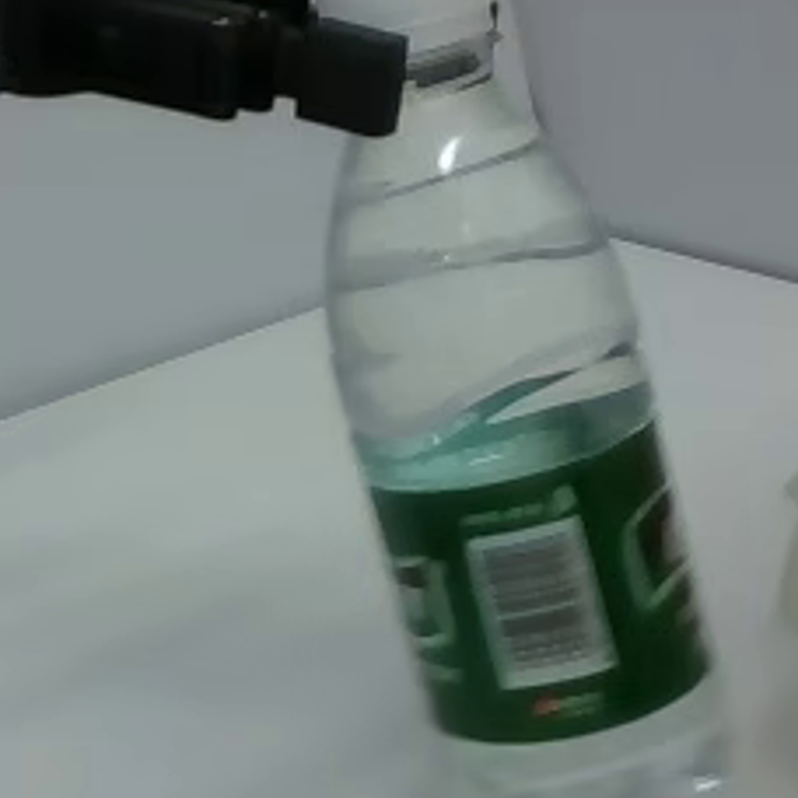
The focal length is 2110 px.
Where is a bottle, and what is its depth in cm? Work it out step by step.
Location: (481, 306)
Edge pixels: (363, 465), (654, 401)
Apparent size = sqrt((654 - 363)**2 + (465 - 401)**2) = 298 px
Physical size ~ 6.1 cm
Distance from the camera = focal length * physical size / apparent size = 2110 * 6.1 / 298 = 43.2 cm
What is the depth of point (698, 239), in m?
0.863
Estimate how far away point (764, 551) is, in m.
0.594
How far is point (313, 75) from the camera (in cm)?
40.7
